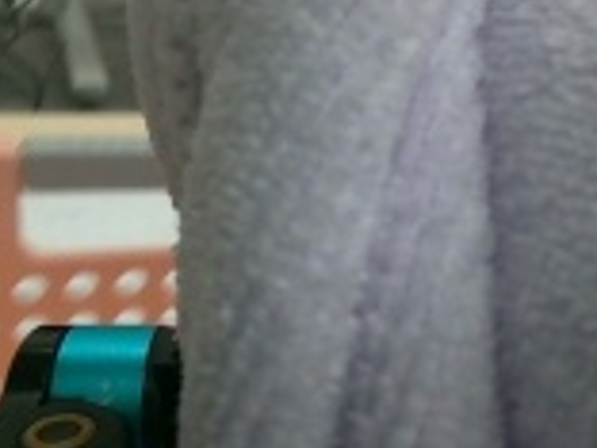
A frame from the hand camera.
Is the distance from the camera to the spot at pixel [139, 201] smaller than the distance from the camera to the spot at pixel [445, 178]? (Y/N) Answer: N
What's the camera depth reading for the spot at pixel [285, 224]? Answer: 6.0cm
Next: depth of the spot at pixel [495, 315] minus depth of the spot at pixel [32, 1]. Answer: -191.8cm
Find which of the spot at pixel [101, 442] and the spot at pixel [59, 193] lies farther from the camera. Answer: The spot at pixel [59, 193]
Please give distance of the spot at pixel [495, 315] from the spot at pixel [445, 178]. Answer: 1.1cm
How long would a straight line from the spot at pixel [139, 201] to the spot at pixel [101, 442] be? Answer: 18.1cm
